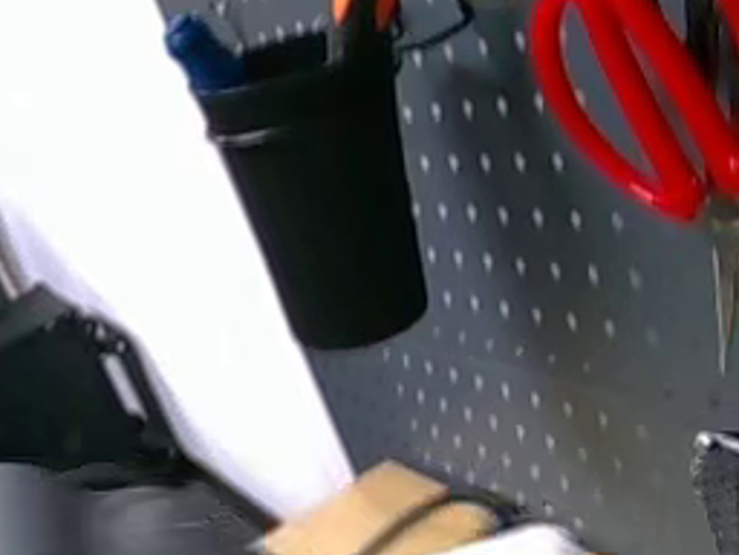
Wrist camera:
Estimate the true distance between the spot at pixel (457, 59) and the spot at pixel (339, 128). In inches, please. 3.0 inches.
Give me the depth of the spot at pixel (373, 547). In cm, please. 66.3 centimeters.
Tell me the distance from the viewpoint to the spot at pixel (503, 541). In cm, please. 33.2 centimeters.
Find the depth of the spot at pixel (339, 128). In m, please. 0.429 meters.
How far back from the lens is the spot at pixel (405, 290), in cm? 46.9 centimeters.
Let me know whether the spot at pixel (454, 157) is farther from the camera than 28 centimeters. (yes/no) Yes.
